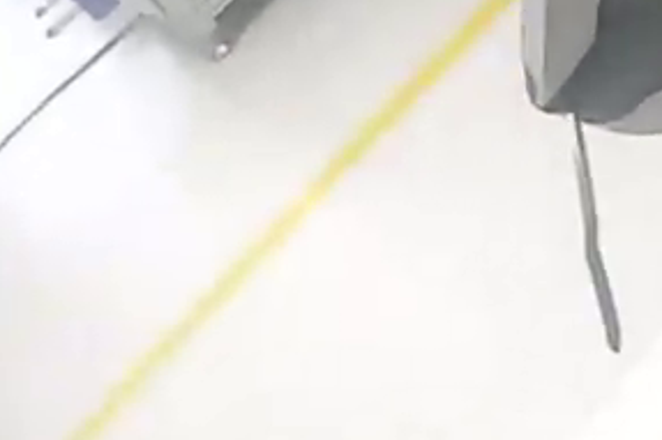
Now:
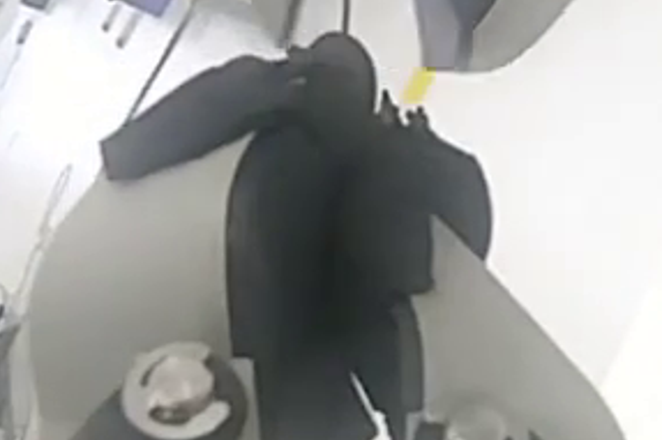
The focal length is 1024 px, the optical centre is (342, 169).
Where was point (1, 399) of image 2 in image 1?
out of view
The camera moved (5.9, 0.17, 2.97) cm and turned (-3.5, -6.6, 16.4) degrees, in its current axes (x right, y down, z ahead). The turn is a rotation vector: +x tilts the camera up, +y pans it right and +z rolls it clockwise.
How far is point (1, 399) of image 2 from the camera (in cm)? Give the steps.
In image 1: out of view, so can't triangulate
Depth by eye ≈ 414.9 cm
